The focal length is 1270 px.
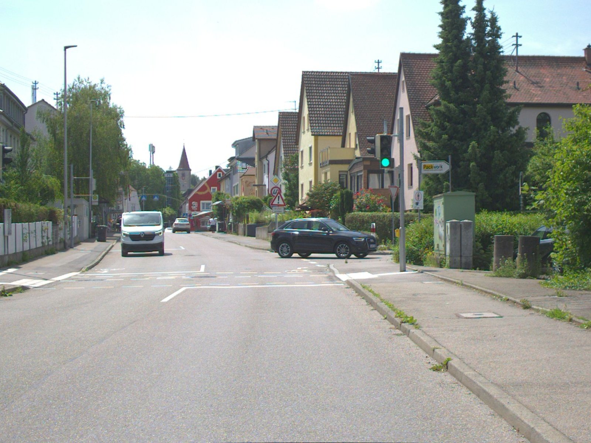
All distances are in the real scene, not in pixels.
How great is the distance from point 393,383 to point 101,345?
4884mm

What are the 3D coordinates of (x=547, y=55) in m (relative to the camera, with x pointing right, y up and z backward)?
(14.96, 9.75, -74.77)

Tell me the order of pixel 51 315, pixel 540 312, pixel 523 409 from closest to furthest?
pixel 523 409
pixel 540 312
pixel 51 315

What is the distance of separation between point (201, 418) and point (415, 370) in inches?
134

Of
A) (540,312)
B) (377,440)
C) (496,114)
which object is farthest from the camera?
(496,114)

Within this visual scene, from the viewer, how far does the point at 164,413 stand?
9618mm

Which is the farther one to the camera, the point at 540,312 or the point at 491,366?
the point at 540,312

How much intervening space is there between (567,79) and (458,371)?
6338 centimetres

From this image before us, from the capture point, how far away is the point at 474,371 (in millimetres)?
11287

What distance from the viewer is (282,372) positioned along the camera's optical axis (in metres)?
12.0

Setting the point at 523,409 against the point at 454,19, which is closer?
the point at 523,409

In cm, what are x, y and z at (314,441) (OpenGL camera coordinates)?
(13, -145, -841)

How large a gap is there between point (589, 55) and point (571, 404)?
68.5 m

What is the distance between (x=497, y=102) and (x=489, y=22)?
388 cm

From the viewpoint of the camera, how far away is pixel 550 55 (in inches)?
2941

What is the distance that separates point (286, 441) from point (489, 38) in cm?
5169

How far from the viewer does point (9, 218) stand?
40.5 meters

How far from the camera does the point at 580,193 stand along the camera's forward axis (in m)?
22.0

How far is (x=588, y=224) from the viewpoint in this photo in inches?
872

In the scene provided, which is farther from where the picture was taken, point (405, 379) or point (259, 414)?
point (405, 379)

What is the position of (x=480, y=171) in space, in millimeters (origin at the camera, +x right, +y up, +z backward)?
(8466, 2279, -57977)

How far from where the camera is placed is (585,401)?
30.6ft

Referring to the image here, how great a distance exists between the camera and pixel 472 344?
13482 millimetres
